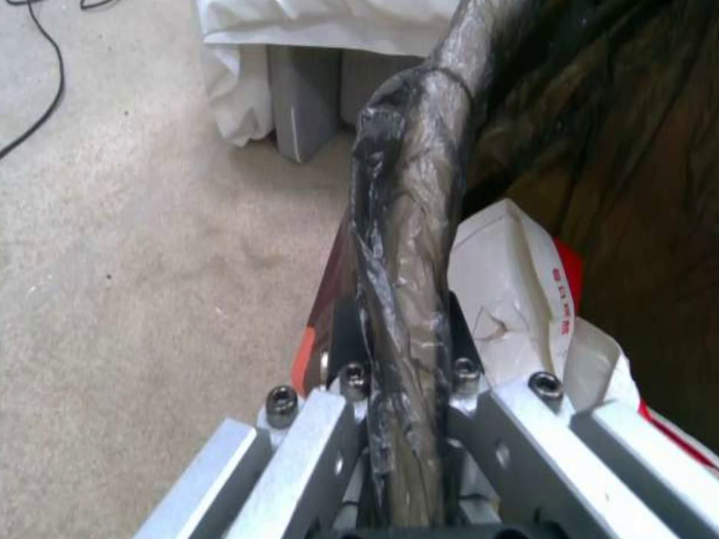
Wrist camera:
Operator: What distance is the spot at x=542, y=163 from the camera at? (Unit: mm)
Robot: Looks like 231 millimetres.
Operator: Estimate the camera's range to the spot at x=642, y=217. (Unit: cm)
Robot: Looks like 22.6 centimetres.
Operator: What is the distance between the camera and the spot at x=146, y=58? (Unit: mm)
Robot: Maybe 850 millimetres.
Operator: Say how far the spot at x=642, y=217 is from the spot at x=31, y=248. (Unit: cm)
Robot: Approximately 70.9 centimetres.
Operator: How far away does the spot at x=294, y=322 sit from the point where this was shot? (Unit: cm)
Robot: The depth is 48.1 centimetres.
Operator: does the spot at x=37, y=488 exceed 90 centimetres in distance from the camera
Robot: No.
